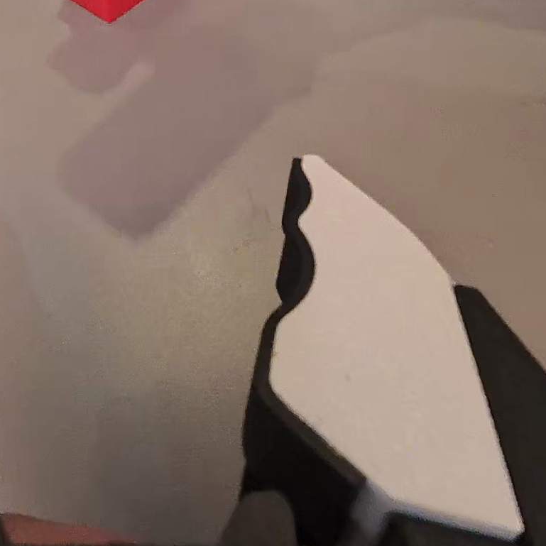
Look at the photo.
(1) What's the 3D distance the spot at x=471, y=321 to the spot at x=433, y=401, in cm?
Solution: ~1.8 cm
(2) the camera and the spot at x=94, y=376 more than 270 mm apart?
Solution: No.
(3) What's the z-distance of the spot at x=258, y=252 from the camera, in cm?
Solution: Around 20.1 cm.
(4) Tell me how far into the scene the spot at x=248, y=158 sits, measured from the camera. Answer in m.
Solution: About 0.218 m.
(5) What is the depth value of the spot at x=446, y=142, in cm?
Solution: That's 23.4 cm.
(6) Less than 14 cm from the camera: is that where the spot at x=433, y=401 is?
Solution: Yes.
